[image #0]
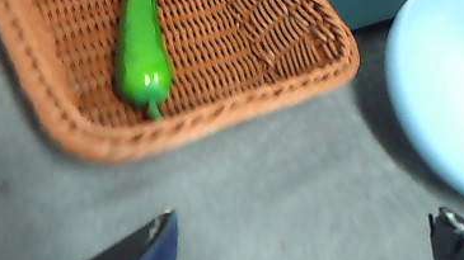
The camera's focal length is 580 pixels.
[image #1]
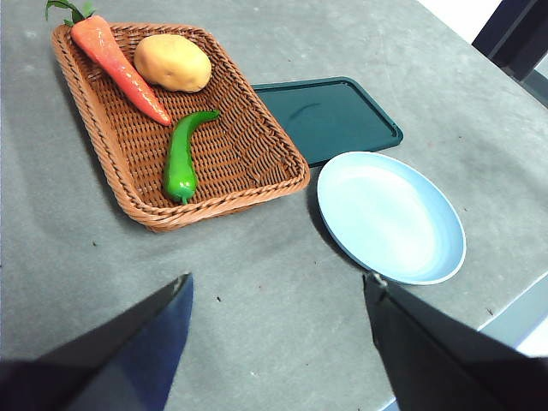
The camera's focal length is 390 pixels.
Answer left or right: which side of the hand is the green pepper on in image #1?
left
